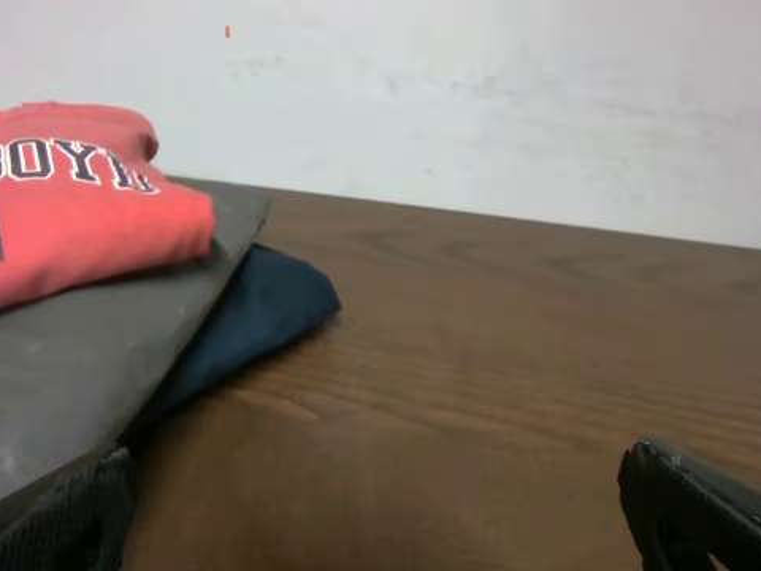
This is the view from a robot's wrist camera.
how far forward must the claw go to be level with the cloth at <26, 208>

About 5.6 inches

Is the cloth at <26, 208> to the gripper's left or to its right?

Left

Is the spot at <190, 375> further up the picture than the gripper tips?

Yes

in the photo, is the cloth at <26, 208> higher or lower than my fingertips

Higher

